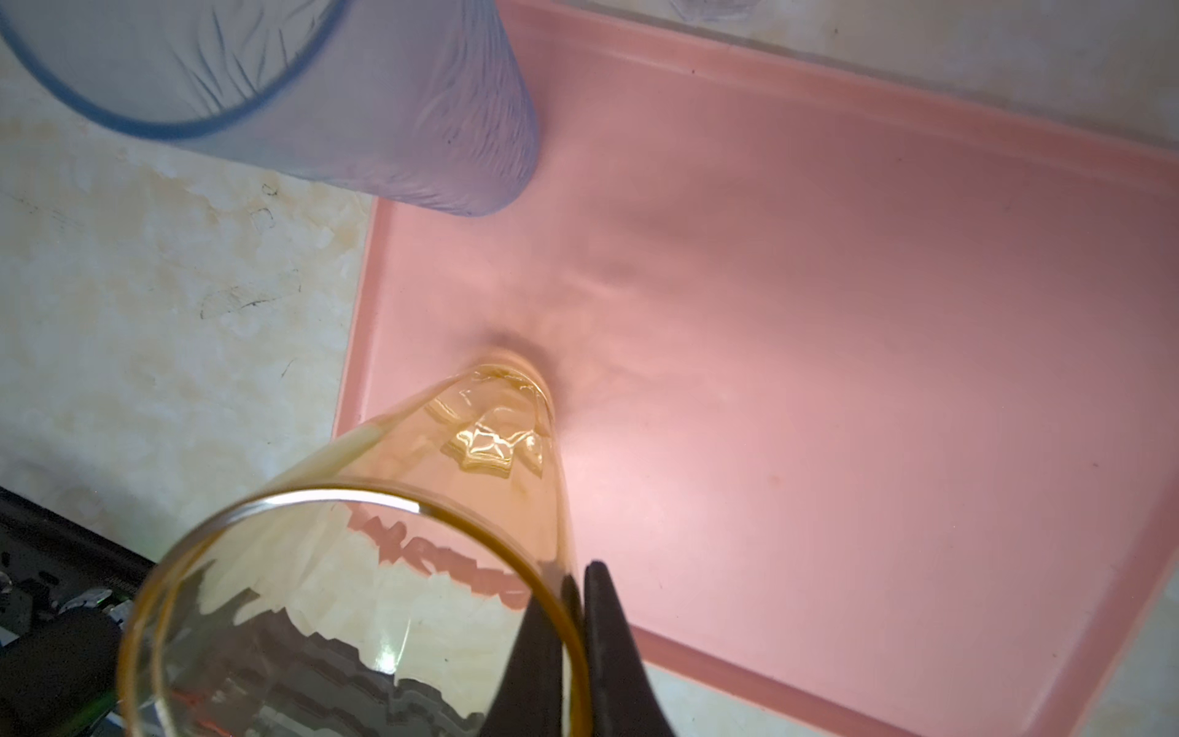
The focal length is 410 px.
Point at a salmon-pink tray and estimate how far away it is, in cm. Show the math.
Position in the image: (832, 287)
Endpoints: (701, 681), (849, 74)
Size in pixels = √((849 - 701)² + (681 - 74)²) = 625 px
Actual size ≈ 28.1 cm
Distance = focal length × actual size / size in pixels = 410 × 28.1 / 625 = 18.4 cm
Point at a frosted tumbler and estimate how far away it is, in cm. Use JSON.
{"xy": [370, 96], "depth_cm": 8.0}
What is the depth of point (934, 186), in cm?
17.5
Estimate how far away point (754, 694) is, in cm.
21.5
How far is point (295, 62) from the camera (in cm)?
6.5
